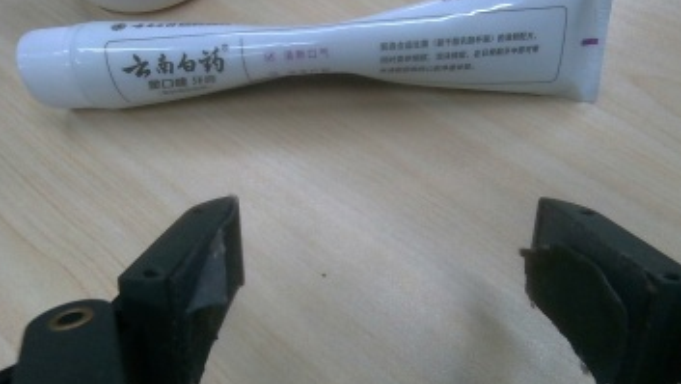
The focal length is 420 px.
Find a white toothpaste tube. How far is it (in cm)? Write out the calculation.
Position in the image: (313, 49)
Opposite edges: (21, 38), (606, 31)
Apparent span = sqrt((606 - 21)^2 + (38 - 31)^2) = 585 px
Actual span: about 19.3 cm
Depth = focal length * actual span / apparent span = 420 * 19.3 / 585 = 13.9 cm
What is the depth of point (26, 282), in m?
0.126
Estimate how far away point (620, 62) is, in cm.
16.5
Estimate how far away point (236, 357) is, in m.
0.115
